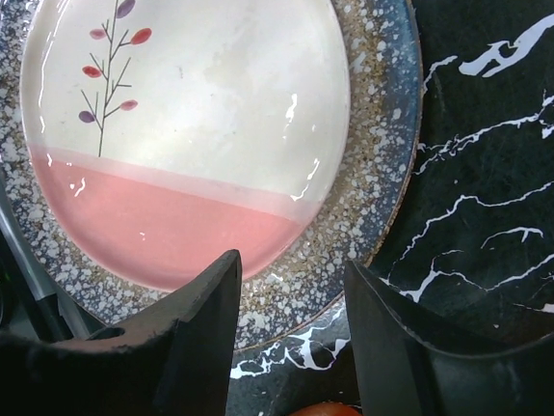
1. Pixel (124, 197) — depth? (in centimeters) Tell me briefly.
24.3 centimeters from the camera.
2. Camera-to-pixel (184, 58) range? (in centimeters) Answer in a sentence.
The camera is 22.0 centimeters from pixel (184, 58).
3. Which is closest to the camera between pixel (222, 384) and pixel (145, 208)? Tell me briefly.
Closer: pixel (222, 384)
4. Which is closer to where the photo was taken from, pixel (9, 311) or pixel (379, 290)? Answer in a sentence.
I'd say pixel (379, 290).
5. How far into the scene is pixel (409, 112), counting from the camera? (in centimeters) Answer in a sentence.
Pixel (409, 112) sits about 17.1 centimeters away.
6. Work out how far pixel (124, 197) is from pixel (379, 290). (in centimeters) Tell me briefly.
19.0 centimeters
